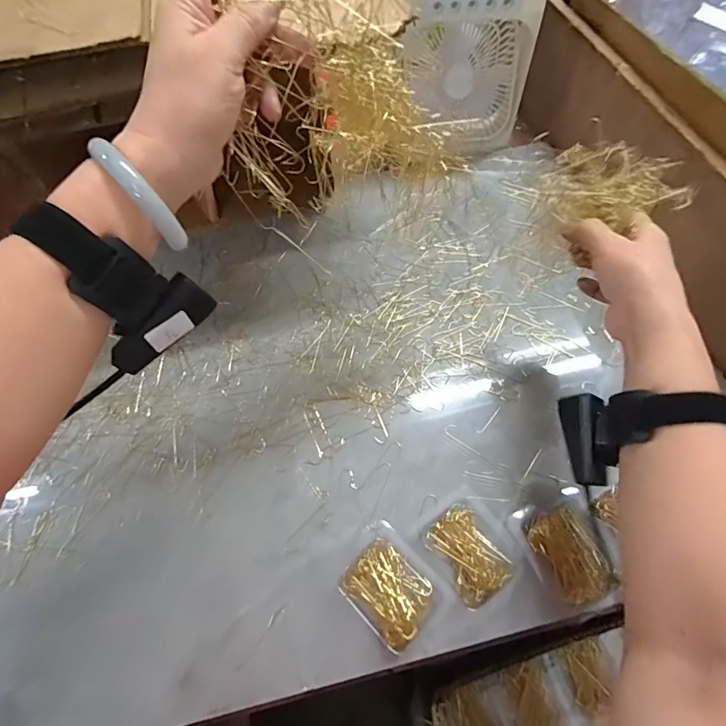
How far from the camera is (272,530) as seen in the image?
40.9cm

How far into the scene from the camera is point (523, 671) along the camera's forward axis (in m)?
0.524

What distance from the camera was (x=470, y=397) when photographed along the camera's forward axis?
469 millimetres

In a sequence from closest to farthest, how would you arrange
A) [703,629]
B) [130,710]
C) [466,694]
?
1. [703,629]
2. [130,710]
3. [466,694]

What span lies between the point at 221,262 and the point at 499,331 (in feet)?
1.213

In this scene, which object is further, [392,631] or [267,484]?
[267,484]

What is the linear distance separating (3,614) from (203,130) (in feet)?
1.450

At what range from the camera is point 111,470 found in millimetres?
449

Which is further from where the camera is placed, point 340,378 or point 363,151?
point 340,378

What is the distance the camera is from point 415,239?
0.599m

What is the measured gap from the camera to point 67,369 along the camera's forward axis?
8.98 inches

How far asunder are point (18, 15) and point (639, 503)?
23.28 inches

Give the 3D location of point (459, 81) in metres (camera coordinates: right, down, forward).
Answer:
(0.139, -0.405, 0.634)

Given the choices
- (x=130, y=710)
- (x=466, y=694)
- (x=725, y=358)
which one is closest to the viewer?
(x=130, y=710)

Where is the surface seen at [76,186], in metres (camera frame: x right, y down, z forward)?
(-0.146, -0.090, 0.224)

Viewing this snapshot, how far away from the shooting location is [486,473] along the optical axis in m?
0.423

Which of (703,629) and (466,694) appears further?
(466,694)

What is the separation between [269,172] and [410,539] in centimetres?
32.8

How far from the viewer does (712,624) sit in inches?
8.66

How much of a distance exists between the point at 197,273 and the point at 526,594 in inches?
20.06

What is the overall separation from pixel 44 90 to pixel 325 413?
1.243 feet

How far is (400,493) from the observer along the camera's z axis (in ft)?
1.396

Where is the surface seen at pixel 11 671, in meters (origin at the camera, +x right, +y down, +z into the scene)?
(-0.291, 0.256, 0.365)
